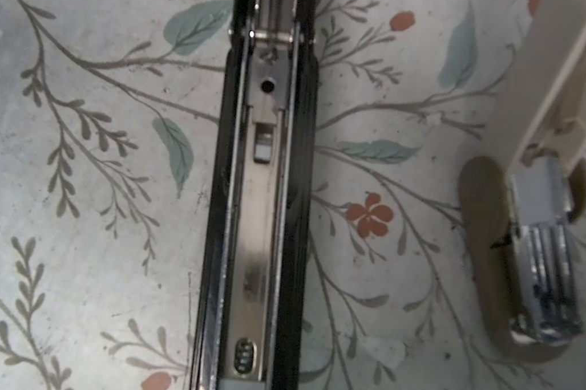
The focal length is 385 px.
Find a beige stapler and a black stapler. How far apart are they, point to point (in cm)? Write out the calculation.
Beige stapler: at (523, 240), depth ≈ 11.6 cm
Black stapler: at (262, 206), depth ≈ 10.9 cm
Difference in the image plane ≈ 7.9 cm
Depth difference = 11.6 - 10.9 = 0.7 cm
Distance = sqrt(difference in the image plane^2 + depth difference^2) = sqrt(7.9^2 + 0.7^2) = 7.9 cm
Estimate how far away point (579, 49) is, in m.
0.079
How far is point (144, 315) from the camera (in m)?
0.133
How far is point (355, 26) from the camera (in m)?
0.138
